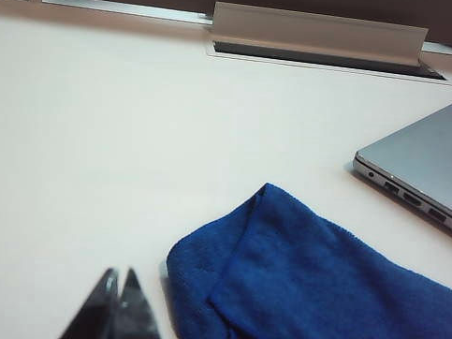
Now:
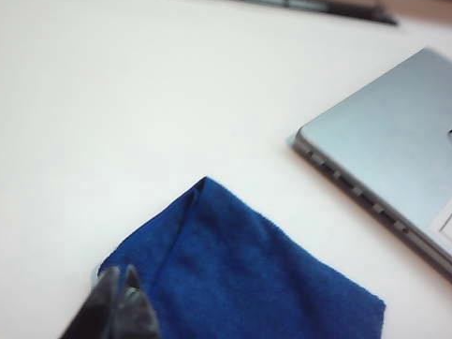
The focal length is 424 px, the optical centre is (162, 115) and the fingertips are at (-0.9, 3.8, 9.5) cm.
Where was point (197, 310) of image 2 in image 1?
[269, 297]
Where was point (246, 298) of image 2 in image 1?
[320, 290]
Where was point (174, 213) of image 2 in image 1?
[236, 219]
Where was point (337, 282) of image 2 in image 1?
[415, 279]
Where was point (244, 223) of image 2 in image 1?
[310, 224]
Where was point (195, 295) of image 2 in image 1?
[265, 284]
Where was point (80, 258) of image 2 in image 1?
[146, 254]
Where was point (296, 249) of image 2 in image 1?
[367, 249]
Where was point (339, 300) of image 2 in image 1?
[421, 293]
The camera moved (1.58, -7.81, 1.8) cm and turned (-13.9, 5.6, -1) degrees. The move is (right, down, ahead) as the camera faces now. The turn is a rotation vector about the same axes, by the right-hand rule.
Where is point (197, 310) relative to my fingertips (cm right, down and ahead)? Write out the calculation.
In image 1: (269, 297)
Lens distortion: small
Corrected for the turn = (269, 297) rotated by (13.9, -5.6, 1) degrees = (218, 184)
Disparity in y = 184 - 310 = -126 px
Pixels from centre = 184 - 115 = 69 px
Depth = (focal length * move down - pixels from centre * move ahead) / disparity = (424 * (-7.81) - 69 * 1.8) / (-126) = (-3311.44 - 124.2) / (-126) = -3435.64 / (-126) = 27.3 cm
Right of the camera = (x - centre x) * depth / focal length = (197 - 162) * 27.3 / 424 = 2.3 cm
Down from the camera = (y - centre y) * depth / focal length = (310 - 115) * 27.3 / 424 = 12.6 cm
Offset = (right, down, depth) - fingertips = (2.3, 12.6, 27.3) - (-0.9, 3.8, 9.5) = (3.2, 8.8, 17.8) cm
Between the fingers? no
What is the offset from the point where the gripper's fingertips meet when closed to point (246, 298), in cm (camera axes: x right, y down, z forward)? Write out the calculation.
In image 1: (320, 290)
Lens distortion: small
Corrected for the turn = (320, 290) rotated by (13.9, -5.6, 1) degrees = (264, 177)
Disparity in y = 177 - 298 = -121 px
Pixels from centre = 177 - 115 = 62 px
Depth = (focal length * move down - pixels from centre * move ahead) / disparity = (424 * (-7.81) - 62 * 1.8) / (-121) = (-3311.44 - 111.6) / (-121) = -3423.04 / (-121) = 28.3 cm
Right of the camera = (x - centre x) * depth / focal length = (246 - 162) * 28.3 / 424 = 5.6 cm
Down from the camera = (y - centre y) * depth / focal length = (298 - 115) * 28.3 / 424 = 12.2 cm
Offset = (right, down, depth) - fingertips = (5.6, 12.2, 28.3) - (-0.9, 3.8, 9.5) = (6.5, 8.4, 18.8) cm
Between the fingers? no
